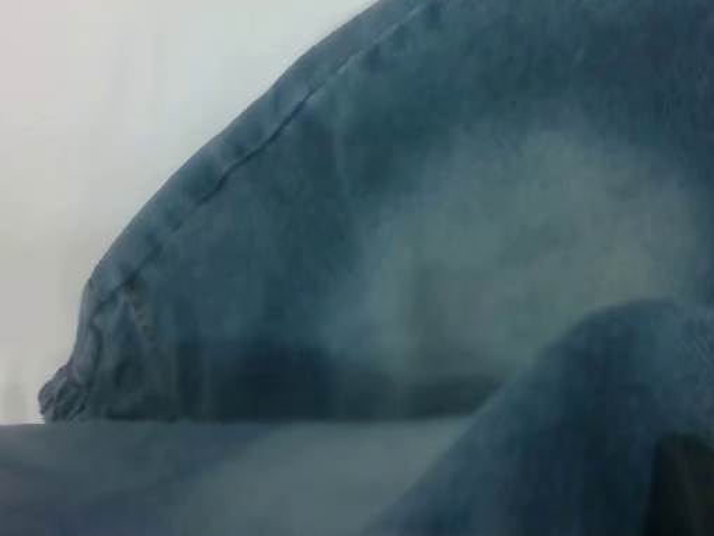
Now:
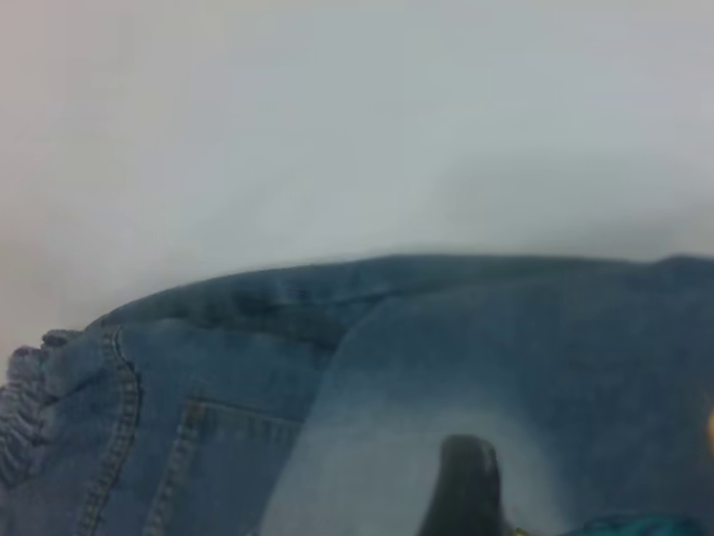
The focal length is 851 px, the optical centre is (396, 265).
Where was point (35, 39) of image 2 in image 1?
out of view
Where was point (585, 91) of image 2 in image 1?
out of view
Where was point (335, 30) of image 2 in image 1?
out of view
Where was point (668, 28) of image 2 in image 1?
out of view
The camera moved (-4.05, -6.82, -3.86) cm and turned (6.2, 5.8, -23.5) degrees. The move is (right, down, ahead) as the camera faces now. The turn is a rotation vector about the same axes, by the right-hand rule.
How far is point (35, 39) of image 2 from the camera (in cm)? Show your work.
In image 1: out of view, so can't triangulate
Depth by eye ≈ 57.8 cm
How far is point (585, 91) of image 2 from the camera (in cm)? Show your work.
In image 1: out of view, so can't triangulate
Depth by eye ≈ 35.5 cm
